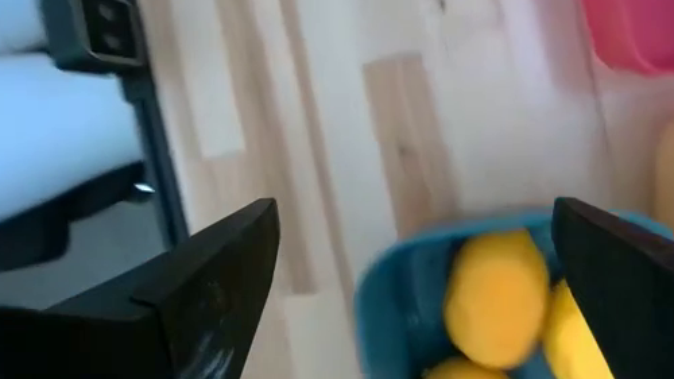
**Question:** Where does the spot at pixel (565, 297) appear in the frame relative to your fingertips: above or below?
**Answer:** Below.

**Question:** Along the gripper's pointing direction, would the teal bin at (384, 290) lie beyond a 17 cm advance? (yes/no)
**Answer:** No.

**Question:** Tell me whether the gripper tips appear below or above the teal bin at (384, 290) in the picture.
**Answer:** Above.

